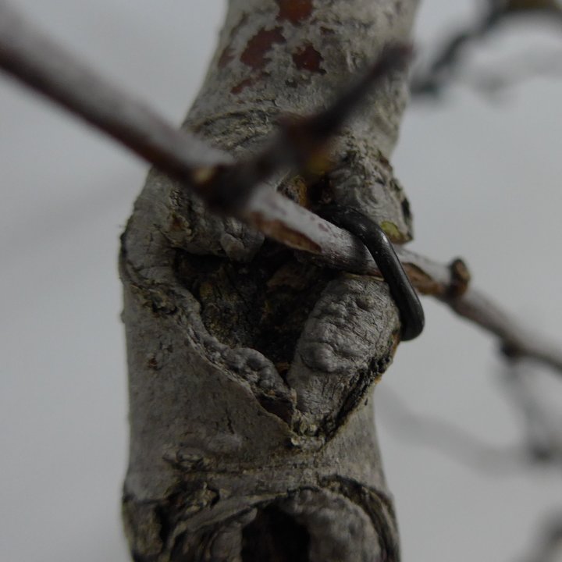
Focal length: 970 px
The dark metal wire clip at pixel (383, 264) has a depth from the camera of 9.5 centimeters.
The dark metal wire clip at pixel (383, 264) is approximately 0.2 centimeters in width.
